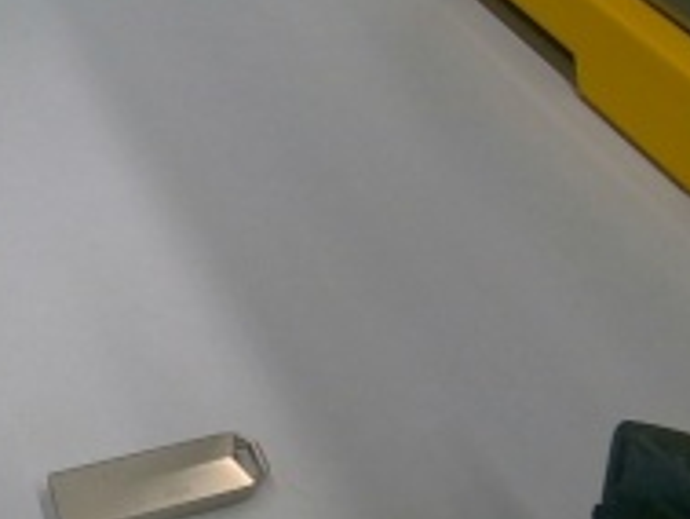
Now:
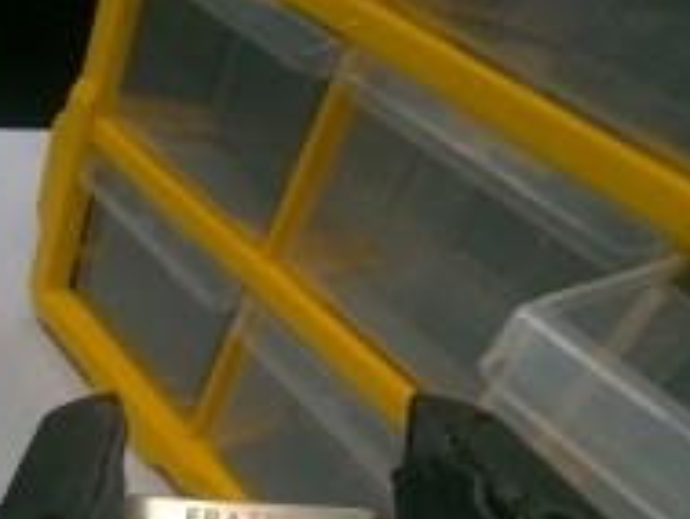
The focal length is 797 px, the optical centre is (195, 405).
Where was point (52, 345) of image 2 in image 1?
[494, 19]
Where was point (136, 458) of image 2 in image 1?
[675, 185]
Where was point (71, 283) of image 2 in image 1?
out of view
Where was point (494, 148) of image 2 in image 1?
out of view
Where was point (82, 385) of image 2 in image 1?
[552, 76]
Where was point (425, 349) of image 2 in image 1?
out of view
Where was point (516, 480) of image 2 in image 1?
on the gripper
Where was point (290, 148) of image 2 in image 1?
out of view
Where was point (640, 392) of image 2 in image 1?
out of view
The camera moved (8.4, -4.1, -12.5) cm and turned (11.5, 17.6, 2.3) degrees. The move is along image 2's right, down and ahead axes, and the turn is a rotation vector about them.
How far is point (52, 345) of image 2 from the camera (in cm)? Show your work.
Same point in image 1: (494, 19)
Lens distortion: small
Corrected for the turn = (494, 19) rotated by (-11.5, -17.6, -2.3) degrees = (214, 212)
Parallax in x = 214 - 52 = 162 px
Pixels from centre = 214 - 195 = 19 px
Depth = (focal length * move right - pixels from centre * move ahead) / parallax = (797 * 8.4 - 19 * (-12.5)) / 162 = (6694.8 - (-237.5)) / 162 = 6932.3 / 162 = 42.8 cm
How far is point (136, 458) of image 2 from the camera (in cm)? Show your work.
Same point in image 1: (675, 185)
Lens distortion: small
Corrected for the turn = (675, 185) rotated by (-11.5, -17.6, -2.3) degrees = (371, 355)
Parallax in x = 371 - 136 = 235 px
Pixels from centre = 371 - 195 = 176 px
Depth = (focal length * move right - pixels from centre * move ahead) / parallax = (797 * 8.4 - 176 * (-12.5)) / 235 = (6694.8 - (-2200)) / 235 = 8894.8 / 235 = 37.9 cm
